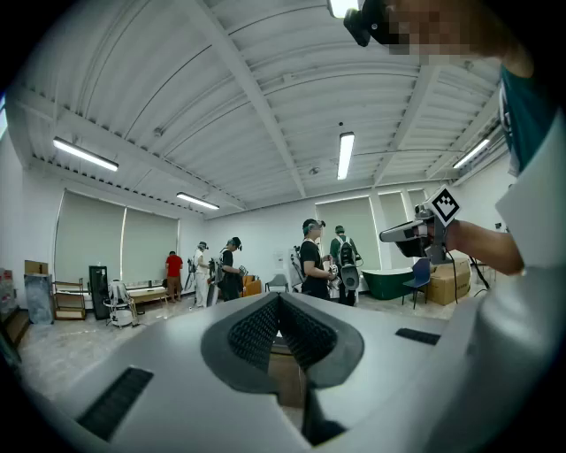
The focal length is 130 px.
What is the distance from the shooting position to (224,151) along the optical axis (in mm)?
2028

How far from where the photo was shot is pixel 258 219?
14.561 feet

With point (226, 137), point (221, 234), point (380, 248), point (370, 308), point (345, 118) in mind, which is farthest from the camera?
point (221, 234)

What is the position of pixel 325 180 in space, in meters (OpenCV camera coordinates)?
(1.167, -1.234, 3.384)

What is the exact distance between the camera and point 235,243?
7.768 feet

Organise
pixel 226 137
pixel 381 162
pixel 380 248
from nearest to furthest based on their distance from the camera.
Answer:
1. pixel 226 137
2. pixel 381 162
3. pixel 380 248

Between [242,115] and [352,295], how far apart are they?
3.779 m

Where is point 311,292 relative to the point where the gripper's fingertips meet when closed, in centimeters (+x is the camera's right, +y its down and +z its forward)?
(32.5, 70.6, 129.7)

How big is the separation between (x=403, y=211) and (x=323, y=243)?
2793mm

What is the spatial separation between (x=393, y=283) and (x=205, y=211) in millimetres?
6420

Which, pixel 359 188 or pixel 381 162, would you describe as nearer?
pixel 381 162

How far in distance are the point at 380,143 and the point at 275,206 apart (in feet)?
10.868

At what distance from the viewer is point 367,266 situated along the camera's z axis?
3.365 meters

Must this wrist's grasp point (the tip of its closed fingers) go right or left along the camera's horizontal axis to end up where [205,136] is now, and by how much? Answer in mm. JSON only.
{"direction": "left", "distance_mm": 1164}

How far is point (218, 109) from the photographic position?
1.241 metres

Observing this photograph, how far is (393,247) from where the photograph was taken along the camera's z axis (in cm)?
312.1

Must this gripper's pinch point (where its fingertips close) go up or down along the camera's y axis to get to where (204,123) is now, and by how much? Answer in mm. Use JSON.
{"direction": "up", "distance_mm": 1445}

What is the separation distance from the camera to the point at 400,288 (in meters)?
2.287

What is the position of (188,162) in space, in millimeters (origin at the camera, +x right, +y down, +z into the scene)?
(-1768, -1202, 2075)

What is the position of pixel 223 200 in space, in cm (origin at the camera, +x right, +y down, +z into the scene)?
(-163.4, -70.5, 347.2)

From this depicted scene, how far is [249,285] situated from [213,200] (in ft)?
9.407

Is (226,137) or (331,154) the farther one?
(331,154)

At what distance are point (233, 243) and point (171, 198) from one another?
299.0 cm

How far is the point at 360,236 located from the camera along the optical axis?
140.73 inches

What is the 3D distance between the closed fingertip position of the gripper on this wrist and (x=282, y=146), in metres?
2.120

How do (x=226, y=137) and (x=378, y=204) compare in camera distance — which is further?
(x=378, y=204)

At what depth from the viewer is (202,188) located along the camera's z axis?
9.062ft
